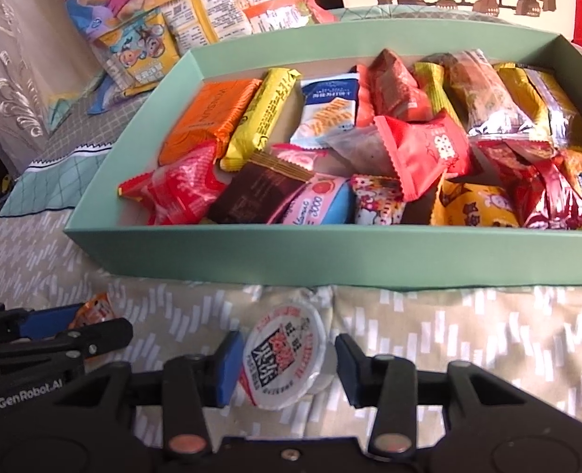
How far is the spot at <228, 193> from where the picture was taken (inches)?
8.4 inches
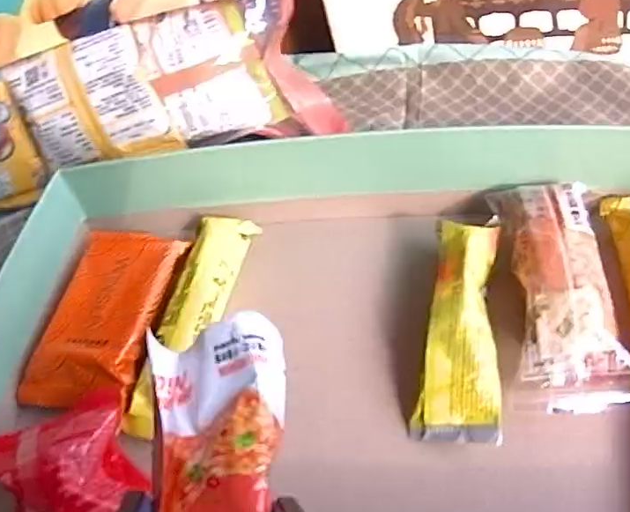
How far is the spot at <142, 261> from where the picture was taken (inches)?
13.3 inches
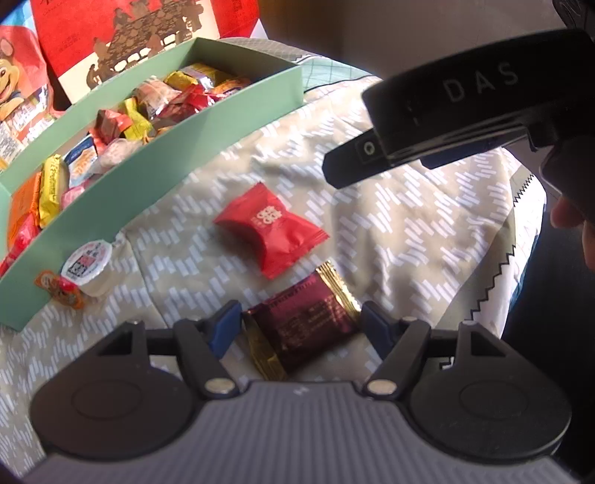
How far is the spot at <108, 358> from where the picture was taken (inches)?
2.4 inches
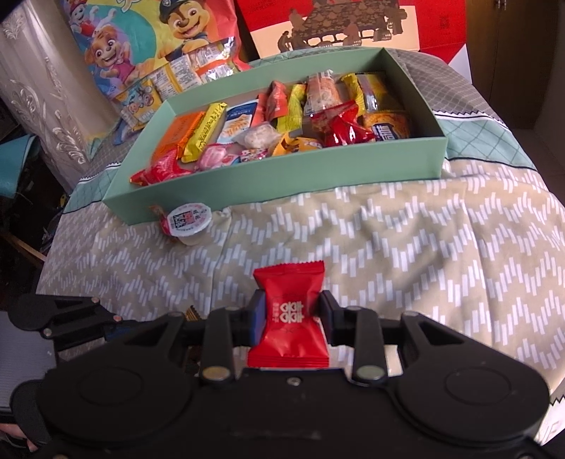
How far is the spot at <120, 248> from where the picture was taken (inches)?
11.4 inches
